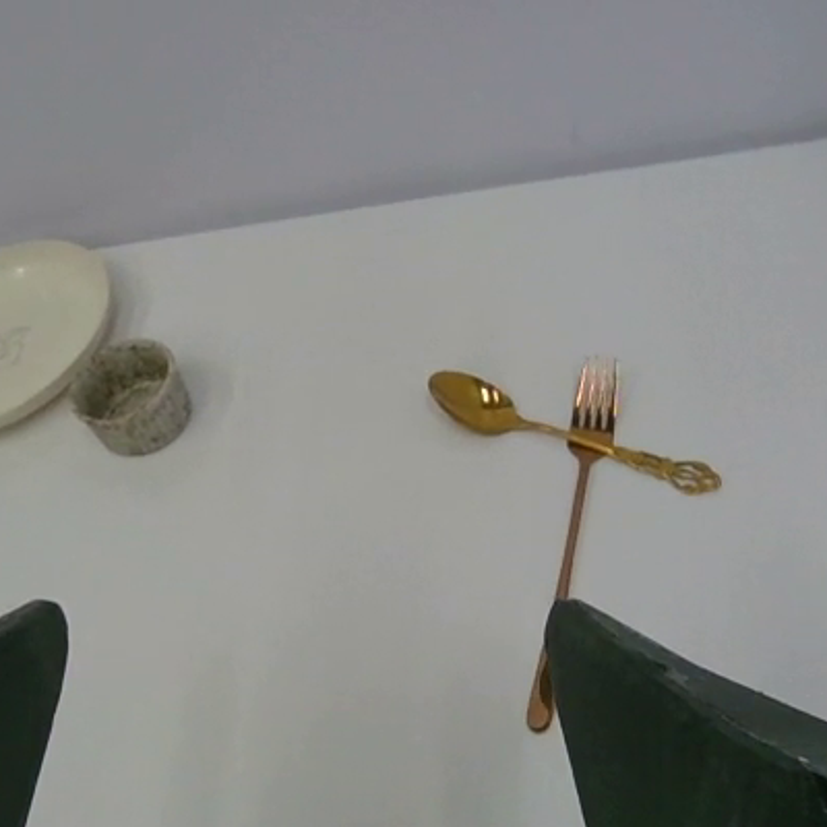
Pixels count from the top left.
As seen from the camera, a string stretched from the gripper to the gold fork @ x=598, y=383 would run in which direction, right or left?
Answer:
right
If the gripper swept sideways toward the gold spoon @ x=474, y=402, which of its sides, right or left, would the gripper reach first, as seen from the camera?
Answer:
left
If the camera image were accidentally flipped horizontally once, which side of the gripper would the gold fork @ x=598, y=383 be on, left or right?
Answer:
left
